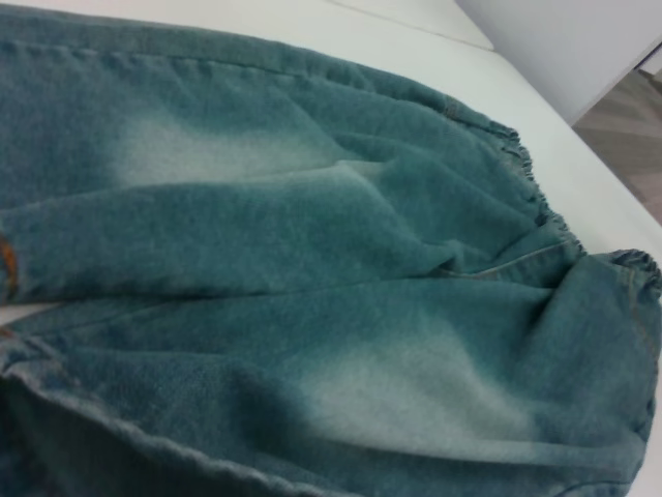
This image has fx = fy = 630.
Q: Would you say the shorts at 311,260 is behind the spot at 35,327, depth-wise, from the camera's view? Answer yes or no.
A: Yes.
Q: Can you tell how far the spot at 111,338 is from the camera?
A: 0.223 m.
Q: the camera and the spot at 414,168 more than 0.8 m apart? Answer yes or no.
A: No.
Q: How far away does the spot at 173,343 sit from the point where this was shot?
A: 0.238 m.
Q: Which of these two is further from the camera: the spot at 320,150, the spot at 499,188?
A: The spot at 499,188.
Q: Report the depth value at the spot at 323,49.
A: 0.549 m.
